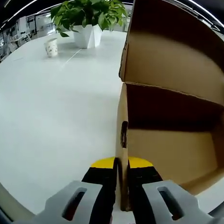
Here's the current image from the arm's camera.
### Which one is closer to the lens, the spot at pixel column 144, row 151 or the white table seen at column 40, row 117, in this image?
the spot at pixel column 144, row 151

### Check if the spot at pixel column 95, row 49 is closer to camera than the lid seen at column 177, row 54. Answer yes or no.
no

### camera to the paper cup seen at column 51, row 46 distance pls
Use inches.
12.8 in

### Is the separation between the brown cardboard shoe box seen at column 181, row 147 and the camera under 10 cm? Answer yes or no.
no

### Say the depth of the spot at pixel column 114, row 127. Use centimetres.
19.8 cm

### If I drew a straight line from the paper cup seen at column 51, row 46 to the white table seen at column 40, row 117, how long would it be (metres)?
0.341 m

